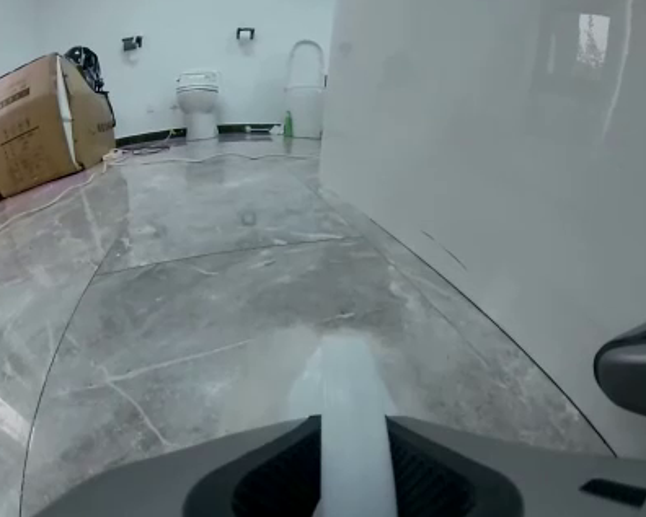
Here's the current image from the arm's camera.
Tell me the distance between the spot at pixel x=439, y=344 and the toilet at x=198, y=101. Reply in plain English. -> Just about 230.4 centimetres.
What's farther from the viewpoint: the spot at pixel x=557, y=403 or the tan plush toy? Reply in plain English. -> I can't find the tan plush toy in this picture.
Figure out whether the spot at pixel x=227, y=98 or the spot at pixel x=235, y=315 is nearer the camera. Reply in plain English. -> Going with the spot at pixel x=235, y=315.
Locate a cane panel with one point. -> I don't see any cane panel in this image.
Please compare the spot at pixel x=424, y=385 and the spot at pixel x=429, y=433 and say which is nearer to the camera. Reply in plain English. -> Pretty sure it's the spot at pixel x=429, y=433.
